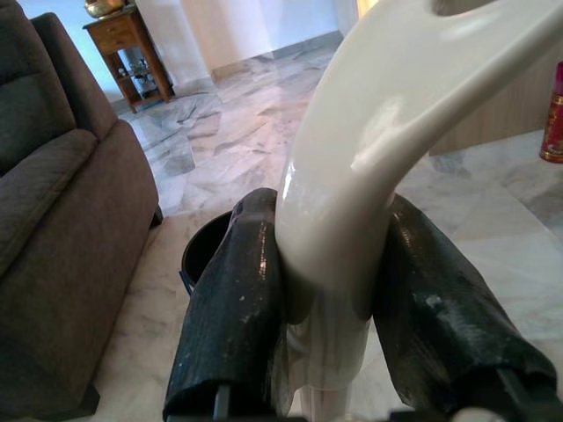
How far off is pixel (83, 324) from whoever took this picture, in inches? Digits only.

34.2

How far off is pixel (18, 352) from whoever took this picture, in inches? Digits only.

30.6

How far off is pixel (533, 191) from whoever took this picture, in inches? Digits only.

41.7

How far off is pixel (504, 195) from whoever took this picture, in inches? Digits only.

42.5

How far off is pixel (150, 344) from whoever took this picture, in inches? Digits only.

40.1

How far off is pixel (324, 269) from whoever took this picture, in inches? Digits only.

2.5

